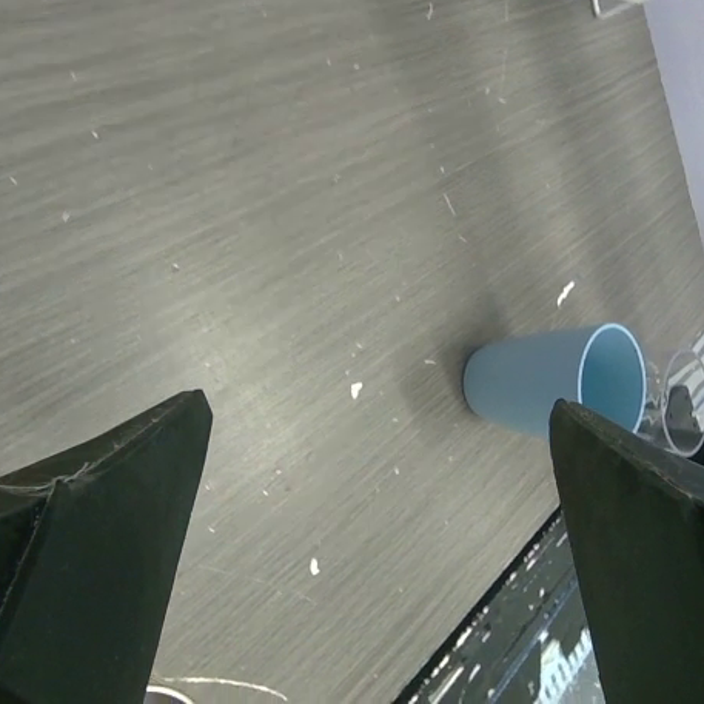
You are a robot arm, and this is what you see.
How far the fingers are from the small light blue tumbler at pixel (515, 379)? I'd put it at 0.256 m.
